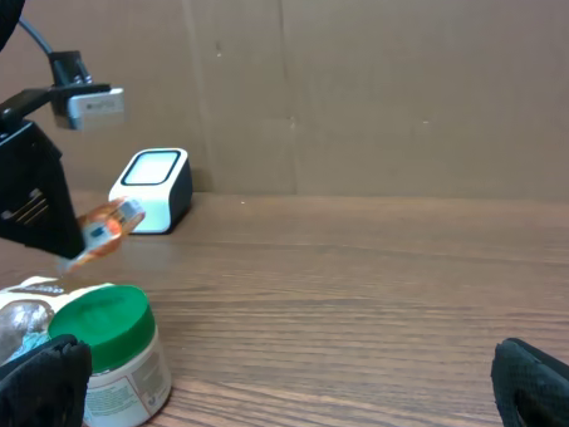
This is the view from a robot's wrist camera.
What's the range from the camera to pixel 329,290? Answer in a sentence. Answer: In this image, the depth of pixel 329,290 is roughly 42.3 centimeters.
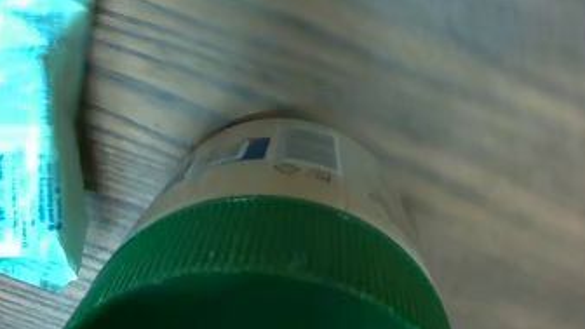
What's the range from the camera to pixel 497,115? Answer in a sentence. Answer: In this image, the depth of pixel 497,115 is roughly 15.1 centimeters.
